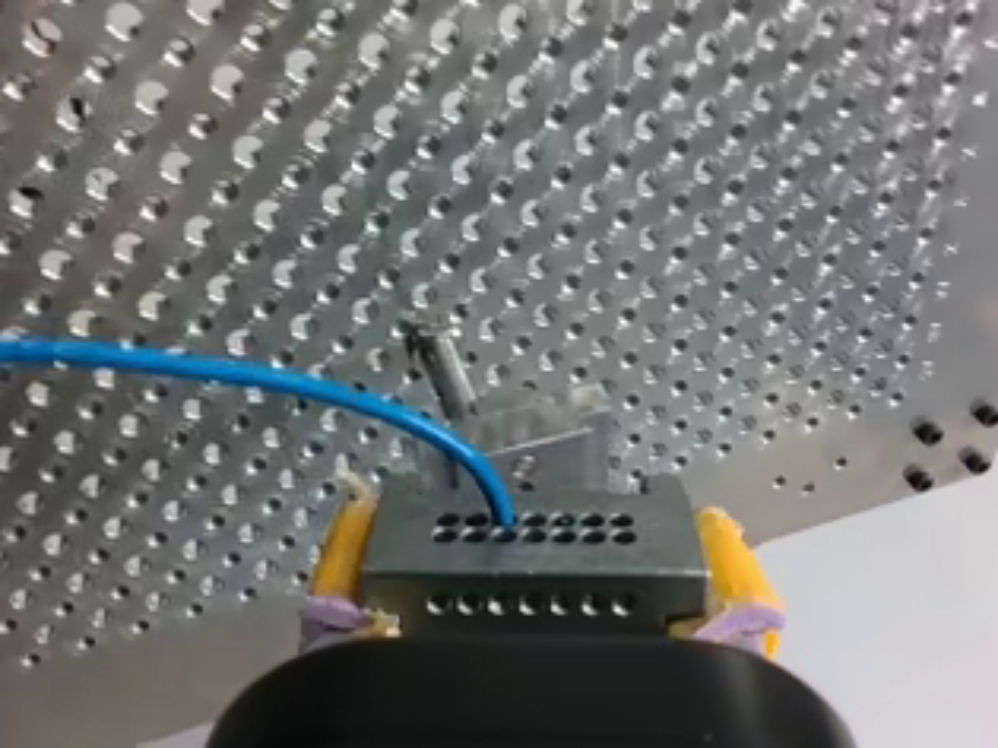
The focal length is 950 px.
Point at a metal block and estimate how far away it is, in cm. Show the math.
Location: (597, 568)
Endpoints: (369, 554), (698, 554)
Size in the image = 698 − 369 = 329 px
Physical size ≈ 3.9 cm
Depth = focal length × physical size ÷ size in the image = 950 × 3.9 ÷ 329 = 11.3 cm
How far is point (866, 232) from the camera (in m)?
0.352
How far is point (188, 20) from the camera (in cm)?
24.5
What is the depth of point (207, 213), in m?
0.276
